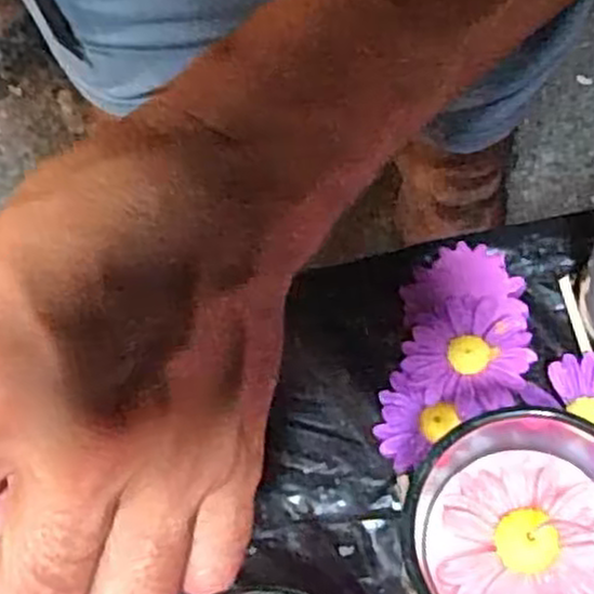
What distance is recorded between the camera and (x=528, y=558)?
23.3cm

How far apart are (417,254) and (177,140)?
0.506ft

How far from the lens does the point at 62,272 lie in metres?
0.21

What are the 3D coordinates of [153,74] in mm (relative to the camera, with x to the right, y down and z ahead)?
(-94, -152, 614)

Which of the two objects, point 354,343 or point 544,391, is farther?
point 354,343

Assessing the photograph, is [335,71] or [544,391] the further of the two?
[544,391]

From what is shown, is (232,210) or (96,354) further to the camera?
(232,210)

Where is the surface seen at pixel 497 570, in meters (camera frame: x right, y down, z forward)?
(0.060, 0.082, 0.235)

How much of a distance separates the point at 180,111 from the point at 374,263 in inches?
5.89

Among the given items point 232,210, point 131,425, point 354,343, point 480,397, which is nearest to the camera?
point 131,425

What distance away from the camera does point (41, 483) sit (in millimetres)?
198

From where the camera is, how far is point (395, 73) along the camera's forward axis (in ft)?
0.79

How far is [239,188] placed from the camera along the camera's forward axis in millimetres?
229

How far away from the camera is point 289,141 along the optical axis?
23.4cm

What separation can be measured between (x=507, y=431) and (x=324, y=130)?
0.375 ft

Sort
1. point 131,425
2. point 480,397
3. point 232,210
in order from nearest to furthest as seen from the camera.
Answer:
point 131,425
point 232,210
point 480,397

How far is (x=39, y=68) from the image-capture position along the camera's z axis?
143.0 cm

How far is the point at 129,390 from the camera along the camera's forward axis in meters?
0.20

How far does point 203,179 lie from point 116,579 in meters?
0.10

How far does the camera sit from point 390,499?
0.32 m

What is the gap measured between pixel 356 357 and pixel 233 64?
15.0cm

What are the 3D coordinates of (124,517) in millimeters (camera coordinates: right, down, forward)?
(-41, 55, 211)
